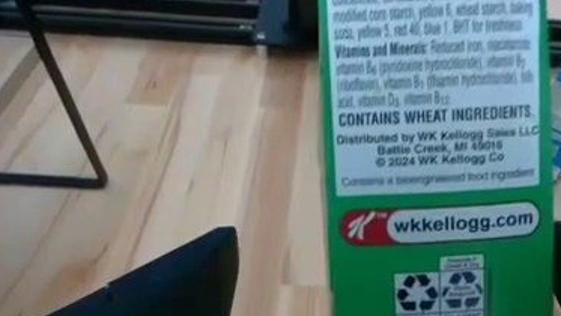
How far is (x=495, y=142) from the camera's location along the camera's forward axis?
84mm

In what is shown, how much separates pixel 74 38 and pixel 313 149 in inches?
12.45

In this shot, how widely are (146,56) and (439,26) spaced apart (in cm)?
52.1

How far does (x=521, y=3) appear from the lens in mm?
82

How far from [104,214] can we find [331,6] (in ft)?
1.23

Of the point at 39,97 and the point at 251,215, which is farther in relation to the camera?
the point at 39,97

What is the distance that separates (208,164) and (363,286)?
375 millimetres

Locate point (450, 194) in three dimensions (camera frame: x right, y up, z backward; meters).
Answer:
(0.031, -0.007, -0.086)

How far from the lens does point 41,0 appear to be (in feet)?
2.01

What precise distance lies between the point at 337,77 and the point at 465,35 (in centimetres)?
2.4

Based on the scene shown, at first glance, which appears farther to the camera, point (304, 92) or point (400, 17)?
point (304, 92)

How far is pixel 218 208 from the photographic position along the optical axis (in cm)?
42.3

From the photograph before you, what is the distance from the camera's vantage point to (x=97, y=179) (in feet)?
1.44

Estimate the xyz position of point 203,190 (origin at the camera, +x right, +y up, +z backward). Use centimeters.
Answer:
(-6.5, -2.8, -43.6)

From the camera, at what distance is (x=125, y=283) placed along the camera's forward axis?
81 mm

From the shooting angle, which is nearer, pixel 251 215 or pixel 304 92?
pixel 251 215

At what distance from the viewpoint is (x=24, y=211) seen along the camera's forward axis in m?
0.42

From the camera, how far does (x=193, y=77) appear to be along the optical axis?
0.54 metres

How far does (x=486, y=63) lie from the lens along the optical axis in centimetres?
8.4

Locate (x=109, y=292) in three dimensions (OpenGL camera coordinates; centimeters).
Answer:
(-2.6, -2.1, -7.8)

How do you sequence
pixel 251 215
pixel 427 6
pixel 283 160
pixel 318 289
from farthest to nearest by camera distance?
pixel 283 160
pixel 251 215
pixel 318 289
pixel 427 6

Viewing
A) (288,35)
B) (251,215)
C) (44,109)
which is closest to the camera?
(251,215)

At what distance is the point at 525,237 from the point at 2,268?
15.67 inches
